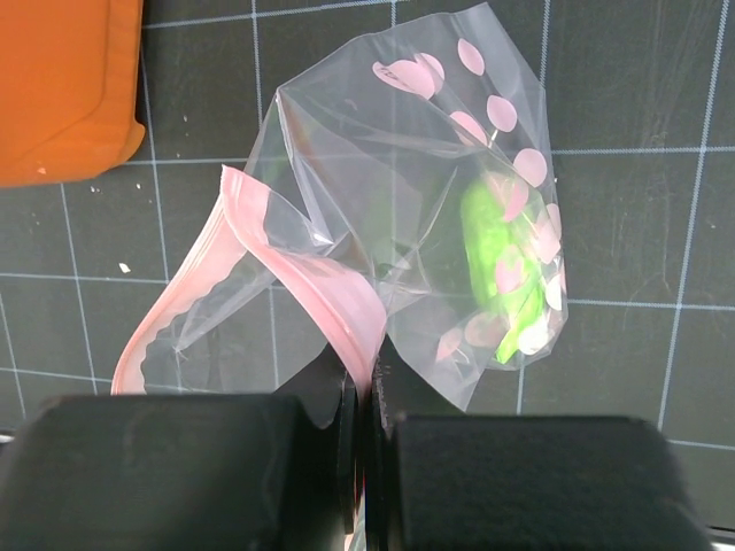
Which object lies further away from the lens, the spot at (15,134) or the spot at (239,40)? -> the spot at (239,40)
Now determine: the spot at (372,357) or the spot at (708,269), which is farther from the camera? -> the spot at (708,269)
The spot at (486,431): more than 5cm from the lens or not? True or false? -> false
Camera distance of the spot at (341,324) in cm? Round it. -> approx. 11cm
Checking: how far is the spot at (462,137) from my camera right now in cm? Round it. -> approx. 32cm
